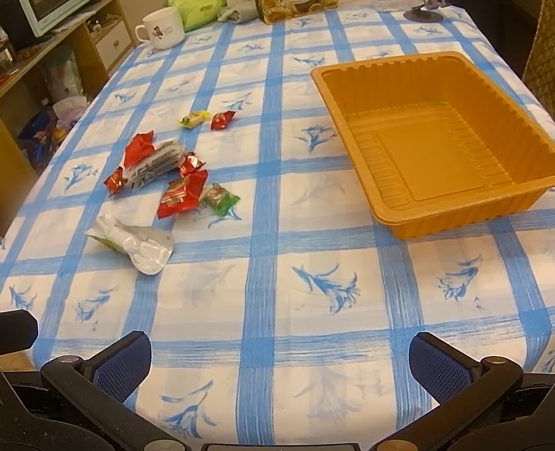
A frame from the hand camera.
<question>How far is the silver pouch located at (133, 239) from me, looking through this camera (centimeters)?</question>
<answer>Roughly 39.7 cm from the viewpoint.</answer>
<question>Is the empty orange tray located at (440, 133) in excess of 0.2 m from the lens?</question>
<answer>yep</answer>
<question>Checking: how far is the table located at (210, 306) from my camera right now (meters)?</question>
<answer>Maybe 0.350 m.</answer>
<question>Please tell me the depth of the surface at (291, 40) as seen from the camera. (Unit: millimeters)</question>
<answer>The depth is 721 mm.</answer>
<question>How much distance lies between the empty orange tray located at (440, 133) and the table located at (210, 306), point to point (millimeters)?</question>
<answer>I'd say 337 mm.</answer>
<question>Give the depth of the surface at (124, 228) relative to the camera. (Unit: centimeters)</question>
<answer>About 40.8 cm from the camera.</answer>
